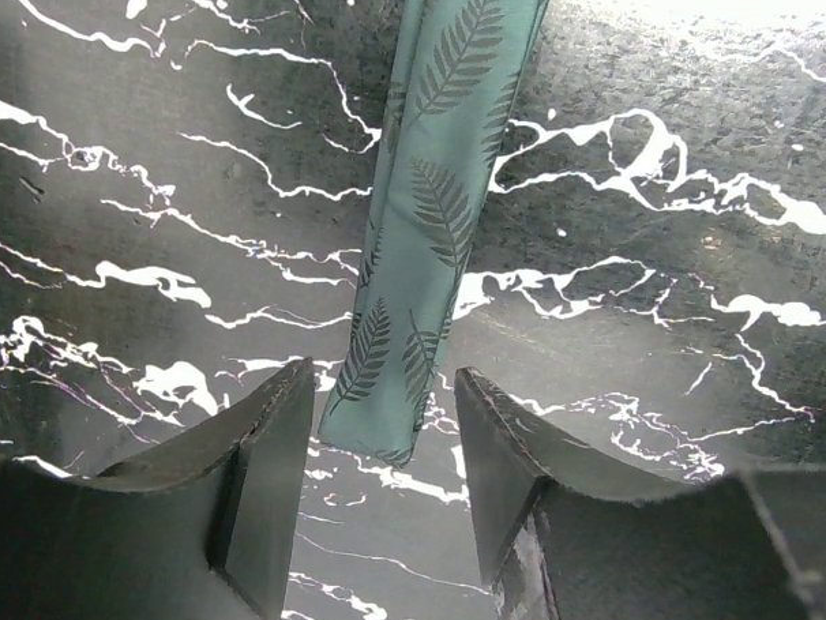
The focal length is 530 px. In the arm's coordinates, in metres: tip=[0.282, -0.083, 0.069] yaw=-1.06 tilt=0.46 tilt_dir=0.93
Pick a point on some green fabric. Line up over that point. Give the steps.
Green fabric: at (469, 26)
Spot straight below the gripper: (404, 325)
Gap right in the picture ≈ 0.015 m
Gap up in the picture ≈ 0.089 m
Picture right, in the arm's axes = (cos(yaw), sin(yaw)) = (cos(-1.06), sin(-1.06)) = (0.489, -0.872)
Picture up, in the arm's axes = (-sin(yaw), cos(yaw)) = (0.872, 0.489)
Move = gap right × picture right + gap up × picture up = 0.015 × (0.489, -0.872) + 0.089 × (0.872, 0.489) = (0.085, 0.030) m
Target = tip + move = (0.282, -0.083) + (0.085, 0.030) = (0.367, -0.053) m
Length of the move = √(0.085² + 0.030²) = 0.090 m
Lined up before moving (within 0.02 m)? 0.090 ≥ 0.02, so no
